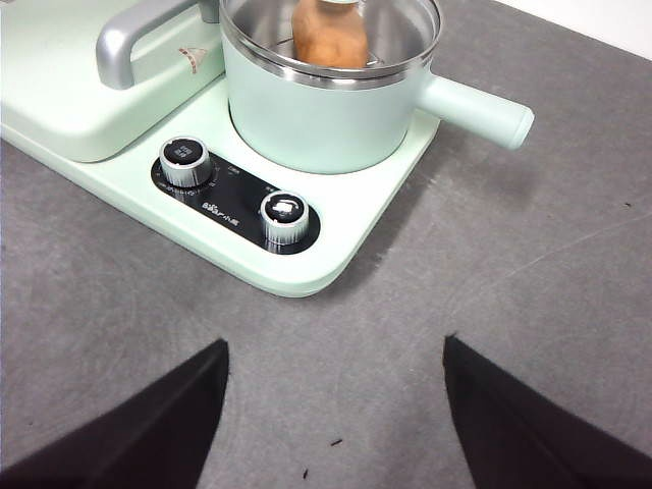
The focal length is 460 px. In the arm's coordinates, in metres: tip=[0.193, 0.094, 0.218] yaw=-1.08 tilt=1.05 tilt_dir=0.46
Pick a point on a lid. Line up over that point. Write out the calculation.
Lid: pixel (57, 102)
Spot straight below the gripper: below the picture
Error right in the picture ~ -0.190 m
Error up in the picture ~ 0.223 m
Picture right, in the arm's axes = (cos(yaw), sin(yaw)) = (cos(-1.08), sin(-1.08)) = (0.471, -0.882)
Picture up, in the arm's axes = (-sin(yaw), cos(yaw)) = (0.882, 0.471)
Move = error right * picture right + error up * picture up = -0.190 * (0.471, -0.882) + 0.223 * (0.882, 0.471) = (0.107, 0.273) m
New position = tip + move = (0.193, 0.094) + (0.107, 0.273) = (0.300, 0.367) m
Distance to move = sqrt(0.107**2 + 0.273**2) = 0.293 m
Lined up to begin with (within 0.02 m)? 0.293 >= 0.02, so no
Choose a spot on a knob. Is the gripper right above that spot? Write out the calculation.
Knob: pixel (184, 157)
Spot straight below the gripper: below the picture
Error right in the picture ~ -0.101 m
Error up in the picture ~ 0.196 m
Picture right, in the arm's axes = (cos(yaw), sin(yaw)) = (cos(-1.08), sin(-1.08)) = (0.471, -0.882)
Picture up, in the arm's axes = (-sin(yaw), cos(yaw)) = (0.882, 0.471)
Move = error right * picture right + error up * picture up = -0.101 * (0.471, -0.882) + 0.196 * (0.882, 0.471) = (0.125, 0.181) m
New position = tip + move = (0.193, 0.094) + (0.125, 0.181) = (0.318, 0.275) m
Distance to move = sqrt(0.125**2 + 0.181**2) = 0.220 m
Lined up (within 0.02 m)? 0.220 >= 0.02, so no
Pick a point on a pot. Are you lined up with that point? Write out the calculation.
Pot: pixel (316, 119)
Spot straight below the gripper: below the picture
Error right in the picture ~ -0.009 m
Error up in the picture ~ 0.208 m
Picture right, in the arm's axes = (cos(yaw), sin(yaw)) = (cos(-1.08), sin(-1.08)) = (0.471, -0.882)
Picture up, in the arm's axes = (-sin(yaw), cos(yaw)) = (0.882, 0.471)
Move = error right * picture right + error up * picture up = -0.009 * (0.471, -0.882) + 0.208 * (0.882, 0.471) = (0.179, 0.106) m
New position = tip + move = (0.193, 0.094) + (0.179, 0.106) = (0.372, 0.200) m
Distance to move = sqrt(0.179**2 + 0.106**2) = 0.208 m
Lined up (within 0.02 m)? 0.208 >= 0.02, so no
